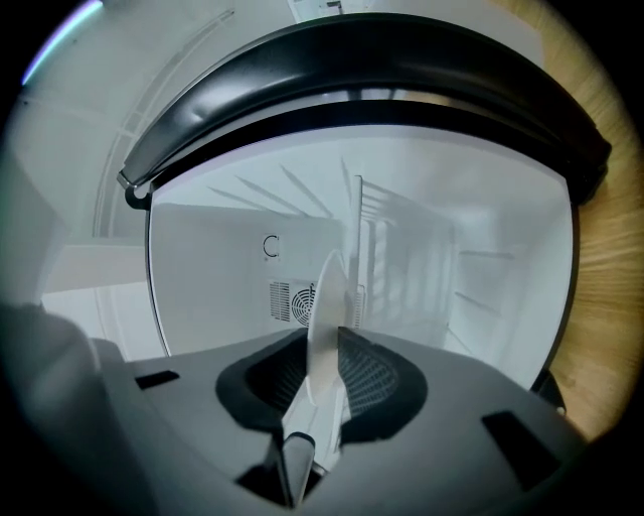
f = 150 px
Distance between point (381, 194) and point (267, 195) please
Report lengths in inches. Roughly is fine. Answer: 4
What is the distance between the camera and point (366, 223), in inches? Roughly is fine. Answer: 10
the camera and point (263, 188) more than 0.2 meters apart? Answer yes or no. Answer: No
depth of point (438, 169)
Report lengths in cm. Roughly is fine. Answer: 8
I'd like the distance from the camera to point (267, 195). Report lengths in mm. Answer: 142
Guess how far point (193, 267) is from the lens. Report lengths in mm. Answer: 183
